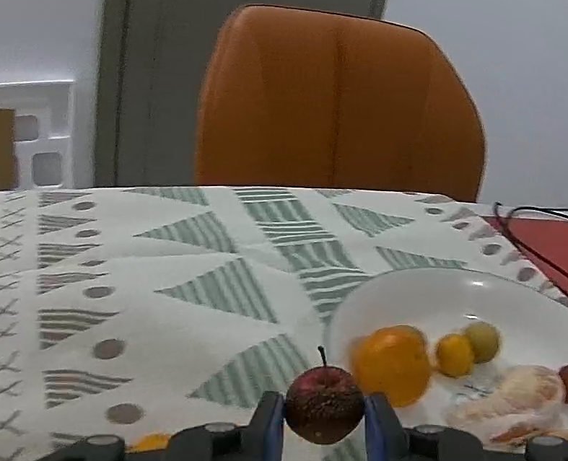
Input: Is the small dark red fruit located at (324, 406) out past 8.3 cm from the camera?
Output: Yes
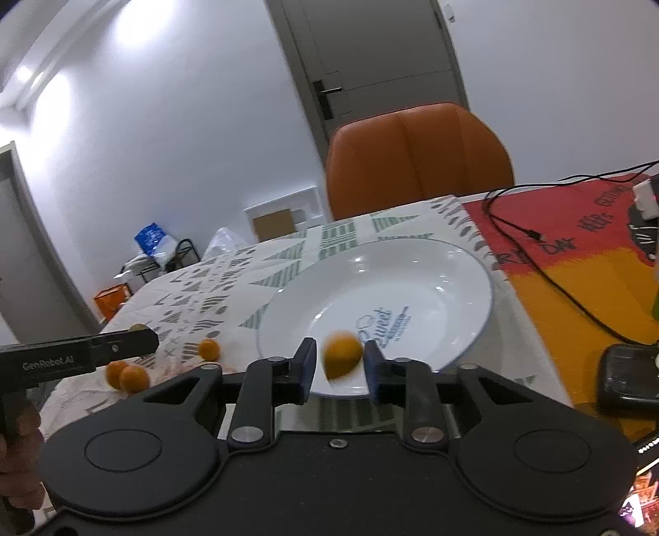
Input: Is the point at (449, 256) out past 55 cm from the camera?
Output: No
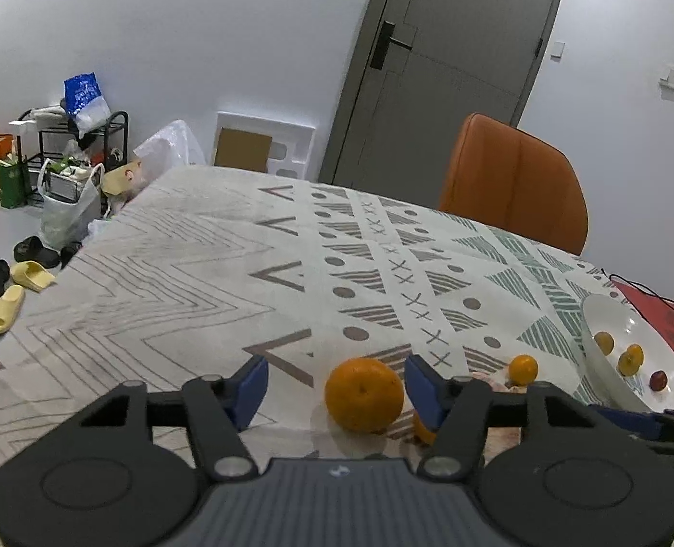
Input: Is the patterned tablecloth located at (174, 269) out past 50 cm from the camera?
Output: No
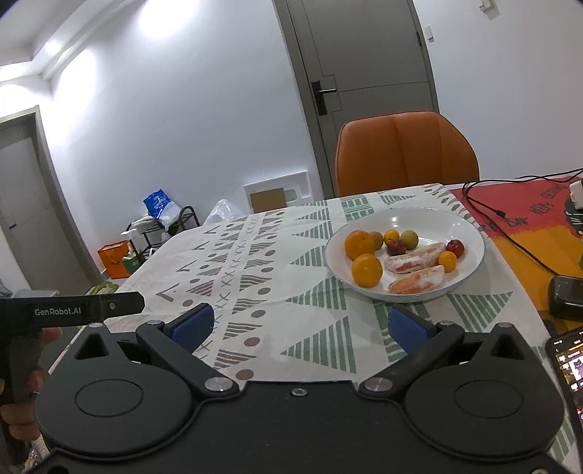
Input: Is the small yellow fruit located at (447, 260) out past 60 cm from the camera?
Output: No
